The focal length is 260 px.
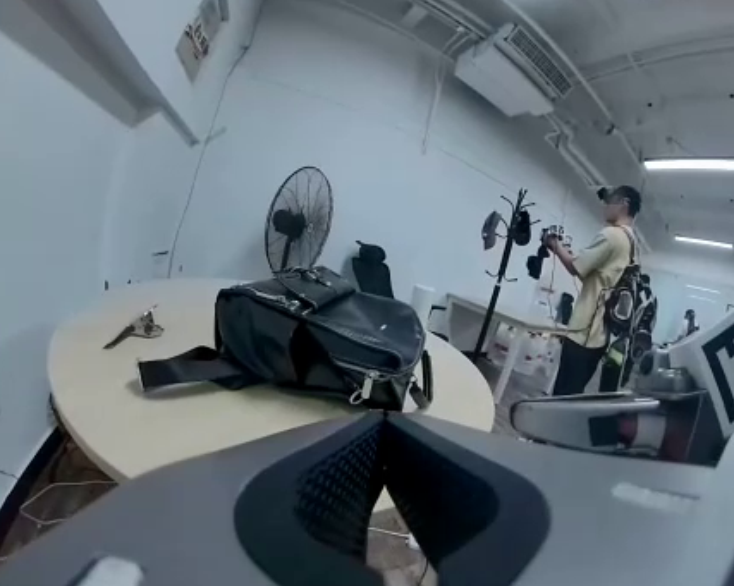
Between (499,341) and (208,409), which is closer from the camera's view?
(208,409)

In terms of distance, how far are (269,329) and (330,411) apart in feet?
0.47

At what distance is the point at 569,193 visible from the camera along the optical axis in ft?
10.15

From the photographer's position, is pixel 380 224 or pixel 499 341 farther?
pixel 499 341

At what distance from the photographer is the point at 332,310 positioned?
0.40 meters

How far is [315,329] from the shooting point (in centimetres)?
33.1

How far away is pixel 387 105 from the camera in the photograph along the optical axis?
1958 mm

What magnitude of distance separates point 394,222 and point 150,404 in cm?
214.4

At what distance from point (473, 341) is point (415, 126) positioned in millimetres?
2302

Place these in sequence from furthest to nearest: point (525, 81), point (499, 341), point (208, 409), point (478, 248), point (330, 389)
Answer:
point (499, 341)
point (478, 248)
point (525, 81)
point (330, 389)
point (208, 409)

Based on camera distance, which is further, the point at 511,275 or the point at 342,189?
the point at 511,275

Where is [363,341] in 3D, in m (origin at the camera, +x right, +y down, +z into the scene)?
(-0.004, 0.061, 0.322)

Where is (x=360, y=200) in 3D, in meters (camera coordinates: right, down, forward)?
(-0.060, -0.763, 2.047)

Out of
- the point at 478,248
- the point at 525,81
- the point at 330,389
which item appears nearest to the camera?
the point at 330,389

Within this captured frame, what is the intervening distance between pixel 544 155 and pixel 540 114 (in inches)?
37.64

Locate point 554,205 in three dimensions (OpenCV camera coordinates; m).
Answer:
(2.603, -1.220, 2.987)

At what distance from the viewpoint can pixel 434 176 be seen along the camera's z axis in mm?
2254

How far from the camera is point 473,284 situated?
8.683ft

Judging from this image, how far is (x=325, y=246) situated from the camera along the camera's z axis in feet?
6.60

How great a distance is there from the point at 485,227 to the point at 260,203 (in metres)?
1.64

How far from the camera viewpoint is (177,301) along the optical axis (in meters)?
0.58

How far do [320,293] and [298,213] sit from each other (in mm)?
1399

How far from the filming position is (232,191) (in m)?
1.68
